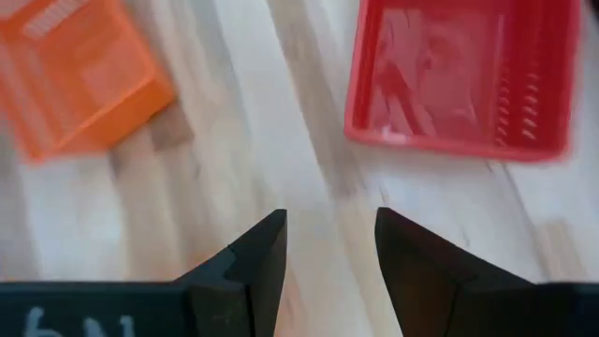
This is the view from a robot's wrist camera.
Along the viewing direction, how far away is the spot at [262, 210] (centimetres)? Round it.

Somewhere near 25cm.

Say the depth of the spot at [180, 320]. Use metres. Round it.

Maybe 0.04m.

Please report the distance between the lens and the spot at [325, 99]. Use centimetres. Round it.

Close to 26cm.

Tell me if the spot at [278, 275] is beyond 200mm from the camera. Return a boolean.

false

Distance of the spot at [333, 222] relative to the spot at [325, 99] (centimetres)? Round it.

approx 11cm

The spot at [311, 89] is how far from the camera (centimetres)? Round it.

27cm from the camera.

